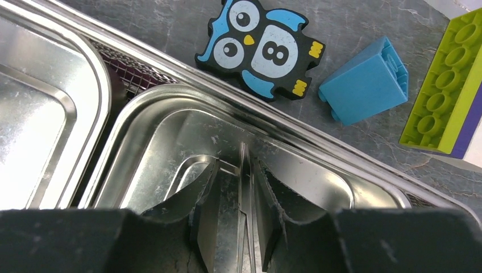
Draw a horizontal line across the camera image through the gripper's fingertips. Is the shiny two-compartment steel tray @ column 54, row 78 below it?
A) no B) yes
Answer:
A) no
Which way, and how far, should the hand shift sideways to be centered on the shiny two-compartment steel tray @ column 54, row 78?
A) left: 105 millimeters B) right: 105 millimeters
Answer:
A) left: 105 millimeters
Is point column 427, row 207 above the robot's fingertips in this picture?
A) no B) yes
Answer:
A) no
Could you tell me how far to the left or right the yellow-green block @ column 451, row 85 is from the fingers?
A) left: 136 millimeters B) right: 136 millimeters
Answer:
B) right: 136 millimeters
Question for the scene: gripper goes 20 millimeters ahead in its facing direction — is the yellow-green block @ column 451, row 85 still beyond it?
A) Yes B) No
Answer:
A) Yes
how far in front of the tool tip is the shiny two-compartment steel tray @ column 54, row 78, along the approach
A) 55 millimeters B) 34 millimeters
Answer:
B) 34 millimeters
